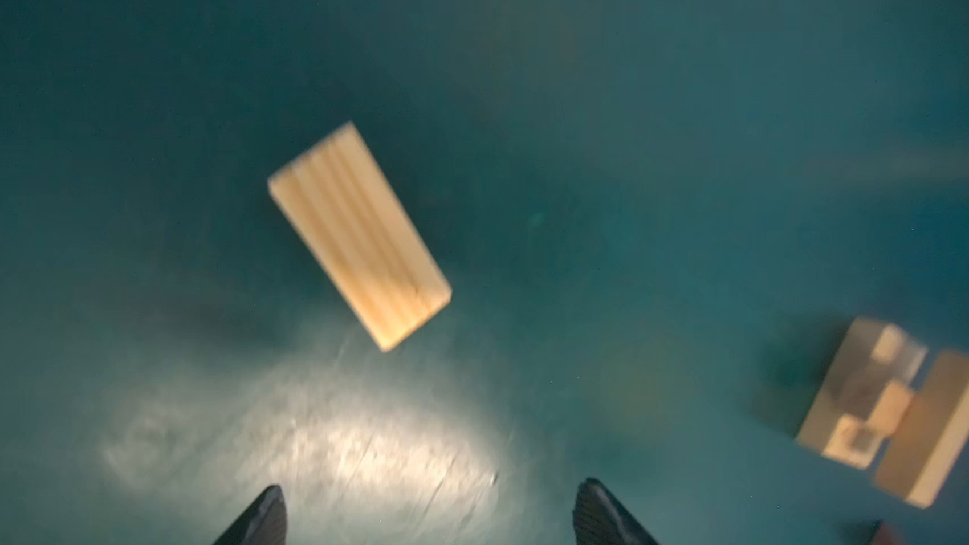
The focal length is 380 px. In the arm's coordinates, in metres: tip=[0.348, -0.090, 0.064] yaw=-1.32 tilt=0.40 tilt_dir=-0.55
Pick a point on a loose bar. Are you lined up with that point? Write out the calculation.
Loose bar: pixel (358, 234)
Spot straight below the gripper: (383, 399)
Error right in the image ≈ -0.010 m
Error up in the image ≈ 0.059 m
Image right, in the arm's axes = (cos(yaw), sin(yaw)) = (cos(-1.32), sin(-1.32)) = (0.248, -0.969)
Image up, in the arm's axes = (-sin(yaw), cos(yaw)) = (0.969, 0.248)
Move = error right × image right + error up × image up = -0.010 × (0.248, -0.969) + 0.059 × (0.969, 0.248) = (0.055, 0.024) m
Target = tip + move = (0.348, -0.090) + (0.055, 0.024) = (0.403, -0.066) m
Length of the move = √(0.055² + 0.024²) = 0.060 m
Lined up (within 0.02 m)? 0.060 ≥ 0.02, so no
